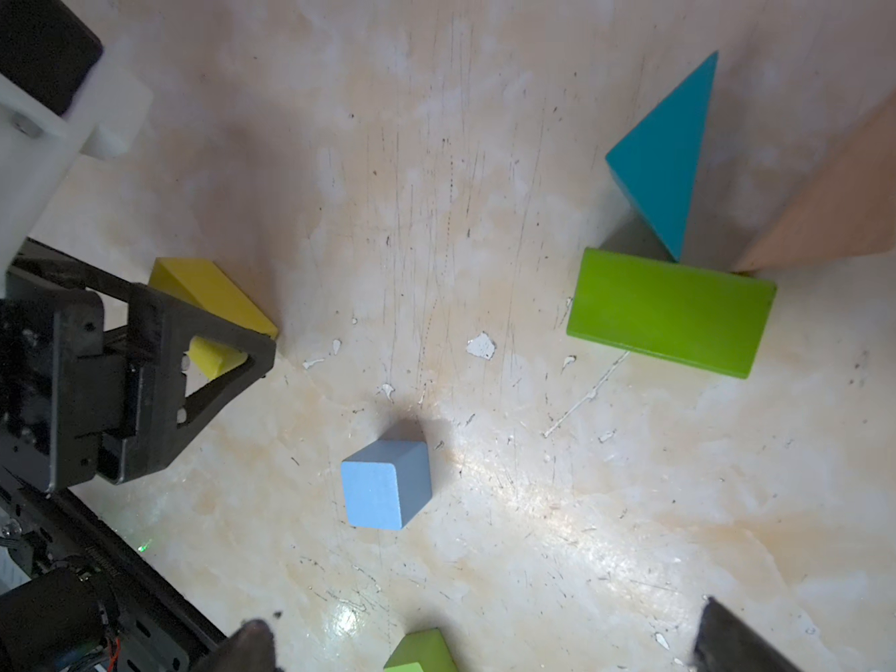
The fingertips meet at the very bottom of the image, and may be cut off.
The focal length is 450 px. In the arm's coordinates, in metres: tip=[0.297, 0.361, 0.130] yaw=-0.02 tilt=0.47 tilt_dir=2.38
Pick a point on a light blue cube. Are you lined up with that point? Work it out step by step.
Light blue cube: pixel (389, 470)
Going straight down, the gripper lands at: (579, 467)
Offset right in the picture: about -0.079 m
Offset up in the picture: about -0.002 m
Picture right, in the arm's axes = (cos(yaw), sin(yaw)) = (cos(-0.02), sin(-0.02)) = (1.000, -0.020)
Picture up, in the arm's axes = (-sin(yaw), cos(yaw)) = (0.020, 1.000)
Move = offset right * picture right + offset up * picture up = -0.079 * (1.000, -0.020) + (-0.002) * (0.020, 1.000) = (-0.079, 0.000) m
New position = tip + move = (0.297, 0.361) + (-0.079, 0.000) = (0.218, 0.361) m
Length of the move = sqrt((-0.079)^2 + 0.000^2) = 0.079 m
Lined up (within 0.02 m)? 0.079 >= 0.02, so no
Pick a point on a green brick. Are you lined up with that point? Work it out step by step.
Green brick: pixel (674, 311)
Going straight down, the gripper lands at: (579, 467)
Offset right in the picture: about 0.034 m
Offset up in the picture: about 0.065 m
Picture right, in the arm's axes = (cos(yaw), sin(yaw)) = (cos(-0.02), sin(-0.02)) = (1.000, -0.020)
Picture up, in the arm's axes = (-sin(yaw), cos(yaw)) = (0.020, 1.000)
Move = offset right * picture right + offset up * picture up = 0.034 * (1.000, -0.020) + 0.065 * (0.020, 1.000) = (0.035, 0.064) m
New position = tip + move = (0.297, 0.361) + (0.035, 0.064) = (0.332, 0.425) m
Length of the move = sqrt(0.035^2 + 0.064^2) = 0.073 m
Lined up (within 0.02 m)? 0.073 >= 0.02, so no
